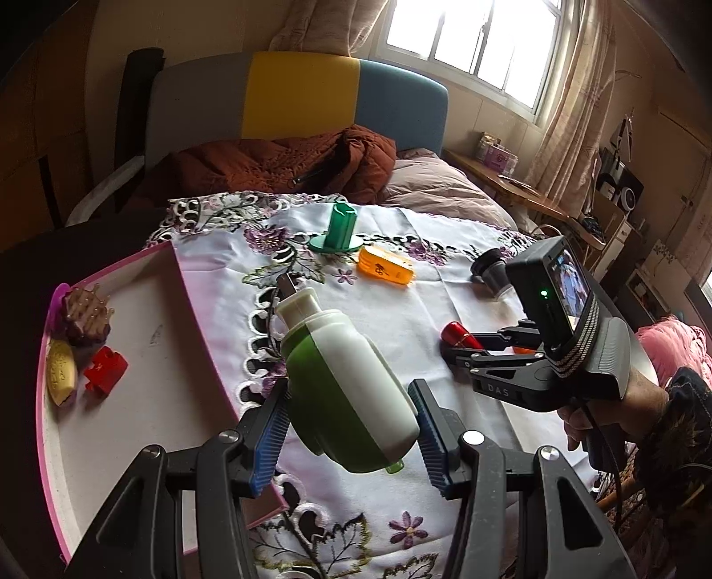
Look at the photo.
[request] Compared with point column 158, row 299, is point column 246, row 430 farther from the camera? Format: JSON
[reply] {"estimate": false}
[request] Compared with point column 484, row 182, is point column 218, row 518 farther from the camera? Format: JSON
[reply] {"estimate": false}
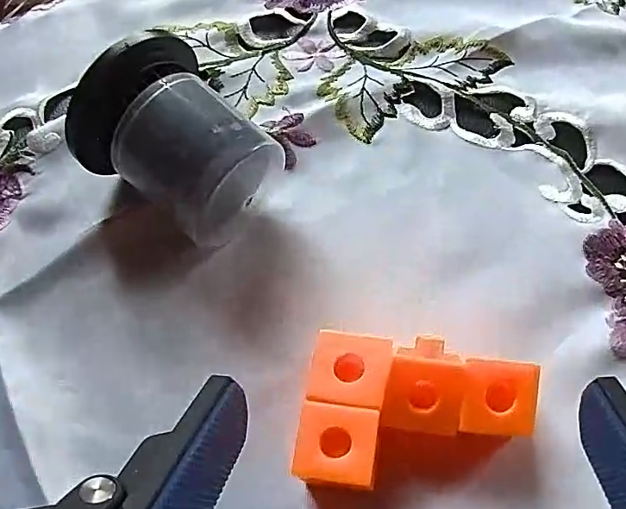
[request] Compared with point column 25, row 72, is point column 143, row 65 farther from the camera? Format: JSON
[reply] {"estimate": false}
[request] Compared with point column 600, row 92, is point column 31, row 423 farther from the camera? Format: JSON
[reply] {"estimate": false}
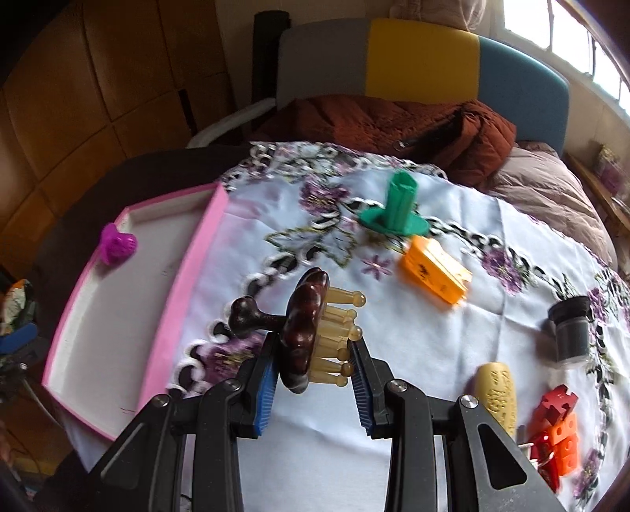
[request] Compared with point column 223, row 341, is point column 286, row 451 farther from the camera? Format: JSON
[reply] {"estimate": false}
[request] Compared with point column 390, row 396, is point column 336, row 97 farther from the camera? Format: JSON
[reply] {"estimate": true}
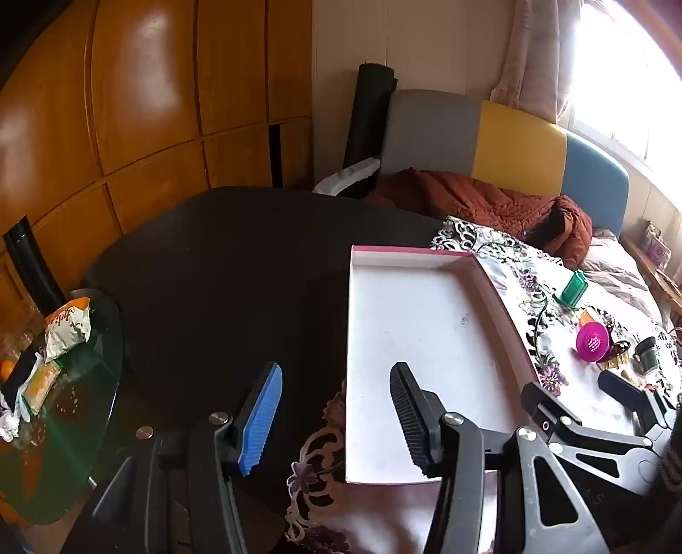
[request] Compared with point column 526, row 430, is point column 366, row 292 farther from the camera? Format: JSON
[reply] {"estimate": true}
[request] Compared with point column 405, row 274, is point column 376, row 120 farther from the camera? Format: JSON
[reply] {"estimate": true}
